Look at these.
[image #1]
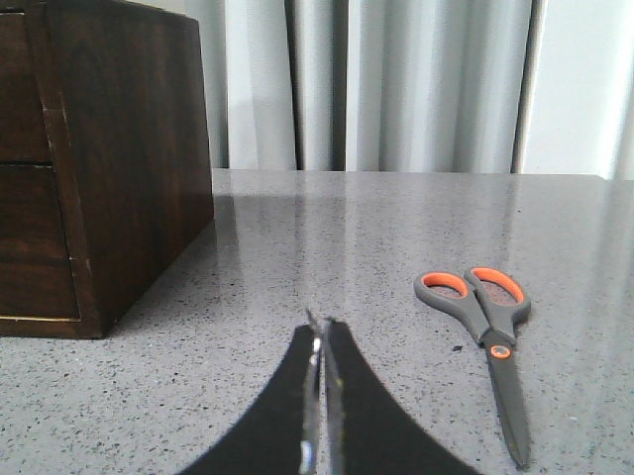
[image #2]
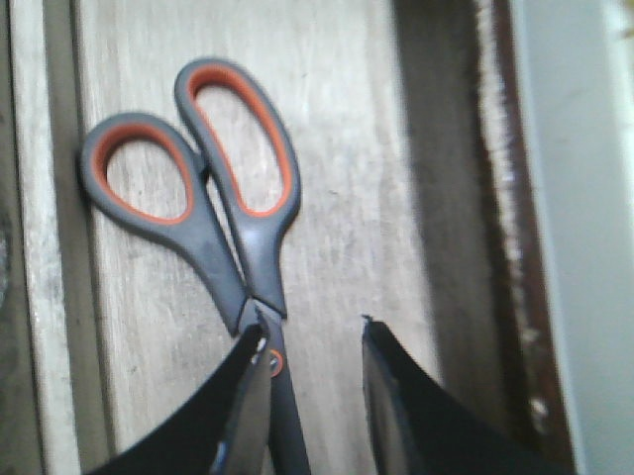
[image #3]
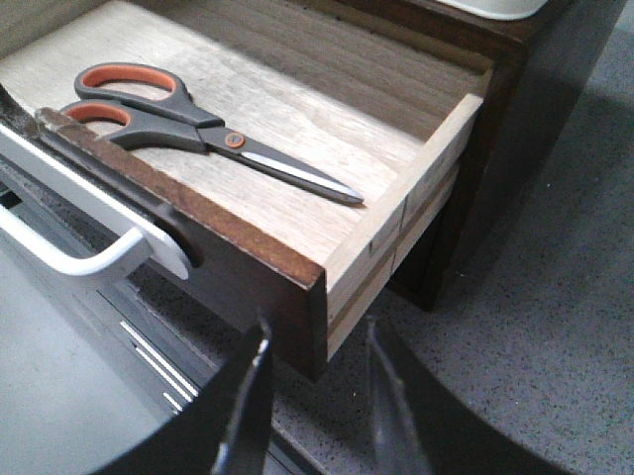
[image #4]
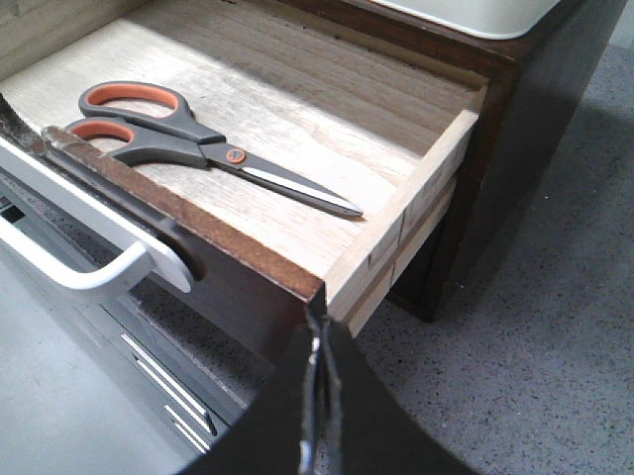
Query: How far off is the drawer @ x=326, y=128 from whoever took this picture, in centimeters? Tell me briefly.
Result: Roughly 29.6 centimeters from the viewpoint.
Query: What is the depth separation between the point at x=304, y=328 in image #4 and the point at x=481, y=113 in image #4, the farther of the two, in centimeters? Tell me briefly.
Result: The point at x=481, y=113 in image #4 sits 10.5 centimeters further back.
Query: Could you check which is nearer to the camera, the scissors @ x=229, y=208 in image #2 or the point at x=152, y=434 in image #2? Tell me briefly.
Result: The point at x=152, y=434 in image #2.
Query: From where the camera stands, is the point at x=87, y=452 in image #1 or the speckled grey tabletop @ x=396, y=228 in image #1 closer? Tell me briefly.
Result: The nearer one is the point at x=87, y=452 in image #1.
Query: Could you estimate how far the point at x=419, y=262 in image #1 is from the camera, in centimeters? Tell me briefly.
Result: About 42.3 centimeters.
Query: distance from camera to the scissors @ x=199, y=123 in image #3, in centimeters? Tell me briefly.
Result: It's roughly 27.7 centimeters from the lens.
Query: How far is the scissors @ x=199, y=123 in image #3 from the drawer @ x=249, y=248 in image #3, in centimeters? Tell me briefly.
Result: I get 14.7 centimeters.
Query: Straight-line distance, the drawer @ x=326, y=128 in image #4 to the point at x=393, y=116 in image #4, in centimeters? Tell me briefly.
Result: Looks like 4.2 centimeters.
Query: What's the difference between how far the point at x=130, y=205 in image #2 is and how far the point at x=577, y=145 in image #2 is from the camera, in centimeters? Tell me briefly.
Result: The gap is 8.8 centimeters.
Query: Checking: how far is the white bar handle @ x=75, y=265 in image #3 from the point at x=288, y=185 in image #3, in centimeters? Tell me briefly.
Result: I get 11.4 centimeters.
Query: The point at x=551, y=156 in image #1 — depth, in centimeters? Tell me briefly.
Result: The point at x=551, y=156 in image #1 sits about 72.0 centimeters away.
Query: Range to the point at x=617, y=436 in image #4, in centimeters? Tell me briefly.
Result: It's 29.5 centimeters away.
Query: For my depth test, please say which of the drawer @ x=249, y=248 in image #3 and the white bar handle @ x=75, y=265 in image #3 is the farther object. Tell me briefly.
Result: The white bar handle is the more distant one.
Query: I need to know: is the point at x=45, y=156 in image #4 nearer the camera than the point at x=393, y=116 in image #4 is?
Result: yes
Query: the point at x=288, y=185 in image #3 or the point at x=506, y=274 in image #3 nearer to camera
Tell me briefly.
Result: It looks like the point at x=288, y=185 in image #3 is nearer.
